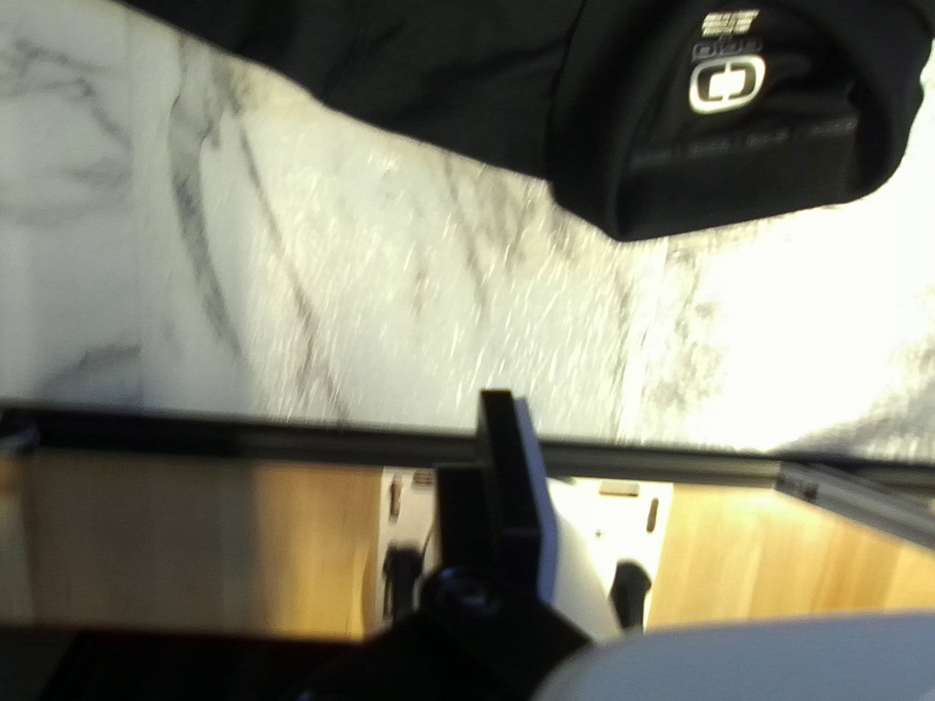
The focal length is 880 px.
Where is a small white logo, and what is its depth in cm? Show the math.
Location: (728, 80)
Opposite edges: (689, 89), (763, 79)
Span in pixels = √((763 - 689)² + (89 - 79)²) = 75 px
Real span ≈ 3.9 cm
Distance from the camera = focal length × real span / span in pixels = 880 × 3.9 / 75 = 45.8 cm
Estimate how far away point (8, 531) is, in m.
0.588
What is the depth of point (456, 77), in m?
0.469
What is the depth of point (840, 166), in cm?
47.5
